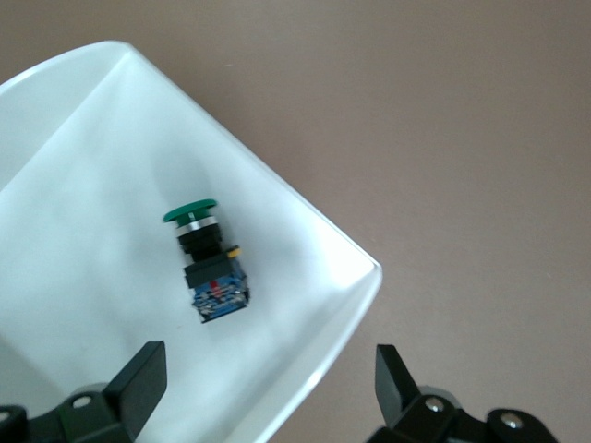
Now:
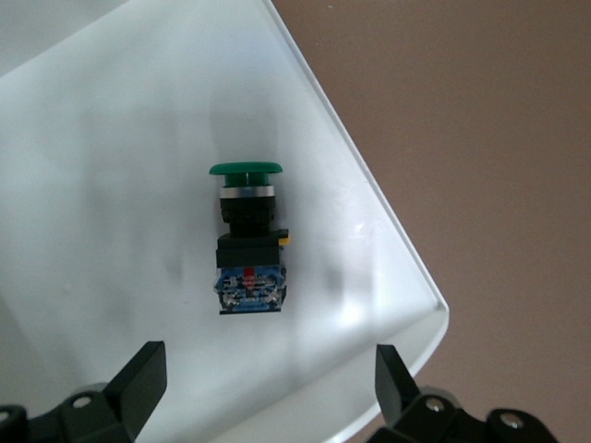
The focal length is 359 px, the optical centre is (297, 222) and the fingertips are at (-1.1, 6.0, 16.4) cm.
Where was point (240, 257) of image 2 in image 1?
[204, 276]
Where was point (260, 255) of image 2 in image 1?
[218, 269]
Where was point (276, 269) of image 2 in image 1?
[233, 276]
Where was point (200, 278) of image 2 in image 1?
[183, 303]
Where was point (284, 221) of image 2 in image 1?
[234, 239]
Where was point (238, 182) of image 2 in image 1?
[186, 221]
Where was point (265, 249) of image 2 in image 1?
[220, 264]
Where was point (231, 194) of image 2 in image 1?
[183, 231]
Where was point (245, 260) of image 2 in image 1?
[208, 277]
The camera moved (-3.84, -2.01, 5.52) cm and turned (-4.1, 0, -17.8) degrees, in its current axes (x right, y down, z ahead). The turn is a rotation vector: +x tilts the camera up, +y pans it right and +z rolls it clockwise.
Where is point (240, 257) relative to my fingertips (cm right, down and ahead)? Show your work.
Match in image 1: (204, 276)
Lens distortion: small
With the camera's turn undone = (204, 276) rotated by (4.1, 0, 17.8) degrees = (196, 220)
Shift in x = 196 - 240 = -44 px
Pixels from centre = 196 - 297 = -101 px
Depth = (focal length * move right - pixels from centre * move ahead) / shift = (359 * (-3.84) - (-101) * 5.52) / (-44) = (-1378.56 - (-557.52)) / (-44) = -821.04 / (-44) = 18.7 cm
Right of the camera = (x - centre x) * depth / focal length = (240 - 297) * 18.7 / 359 = -3.0 cm
Down from the camera = (y - centre y) * depth / focal length = (257 - 222) * 18.7 / 359 = 1.8 cm
From the fingertips = (right, down, depth) - fingertips = (-3.0, 1.8, 18.7) - (-1.1, 6.0, 16.4) = (-1.9, -4.2, 2.3) cm
Between the fingers? no
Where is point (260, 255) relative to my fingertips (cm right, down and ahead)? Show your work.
Match in image 1: (218, 269)
Lens distortion: small
With the camera's turn undone = (218, 269) rotated by (4.1, 0, 17.8) degrees = (212, 217)
Shift in x = 212 - 260 = -48 px
Pixels from centre = 212 - 297 = -85 px
Depth = (focal length * move right - pixels from centre * move ahead) / shift = (359 * (-3.84) - (-85) * 5.52) / (-48) = (-1378.56 - (-469.2)) / (-48) = -909.36 / (-48) = 18.9 cm
Right of the camera = (x - centre x) * depth / focal length = (260 - 297) * 18.9 / 359 = -1.9 cm
Down from the camera = (y - centre y) * depth / focal length = (255 - 222) * 18.9 / 359 = 1.7 cm
From the fingertips = (right, down, depth) - fingertips = (-1.9, 1.7, 18.9) - (-1.1, 6.0, 16.4) = (-0.8, -4.3, 2.5) cm
Between the fingers? no
